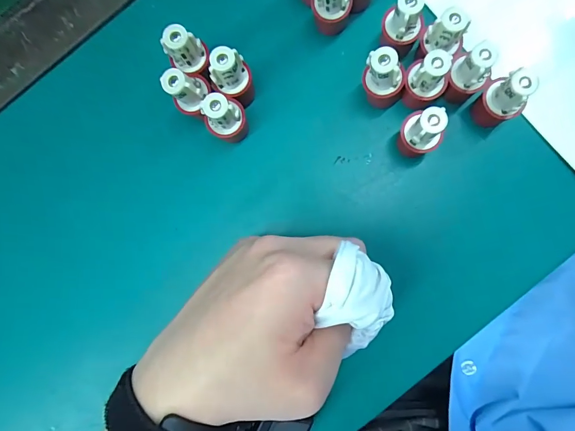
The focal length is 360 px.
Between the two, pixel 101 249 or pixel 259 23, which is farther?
pixel 101 249

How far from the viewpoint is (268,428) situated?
0.595 ft

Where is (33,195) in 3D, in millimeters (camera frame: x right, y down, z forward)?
(-312, -24, 453)

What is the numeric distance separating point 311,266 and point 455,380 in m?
0.205

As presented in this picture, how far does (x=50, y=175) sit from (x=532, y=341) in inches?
21.33

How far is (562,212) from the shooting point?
21.1 cm

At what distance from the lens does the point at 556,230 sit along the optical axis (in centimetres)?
21.1

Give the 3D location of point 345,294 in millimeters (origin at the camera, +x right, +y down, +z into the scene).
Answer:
(25, 33, 151)

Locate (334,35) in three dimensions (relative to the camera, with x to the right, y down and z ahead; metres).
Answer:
(0.031, -0.116, 0.230)

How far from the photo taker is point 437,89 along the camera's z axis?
0.659 feet

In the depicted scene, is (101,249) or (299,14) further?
(101,249)

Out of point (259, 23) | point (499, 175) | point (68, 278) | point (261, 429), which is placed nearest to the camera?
point (261, 429)

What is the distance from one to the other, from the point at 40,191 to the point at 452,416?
510 millimetres

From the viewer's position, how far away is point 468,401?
0.282m

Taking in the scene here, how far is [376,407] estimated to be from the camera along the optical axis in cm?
22.2

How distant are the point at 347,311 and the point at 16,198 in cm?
45.0

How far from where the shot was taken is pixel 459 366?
29.0 centimetres

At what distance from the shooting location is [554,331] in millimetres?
279

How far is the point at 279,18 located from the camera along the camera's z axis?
238 mm

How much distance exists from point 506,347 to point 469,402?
5.3 cm

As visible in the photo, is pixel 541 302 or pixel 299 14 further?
pixel 541 302

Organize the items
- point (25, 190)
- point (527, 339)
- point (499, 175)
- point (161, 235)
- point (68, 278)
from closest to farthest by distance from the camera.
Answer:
1. point (499, 175)
2. point (527, 339)
3. point (25, 190)
4. point (68, 278)
5. point (161, 235)

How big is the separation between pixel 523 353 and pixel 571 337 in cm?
4.4
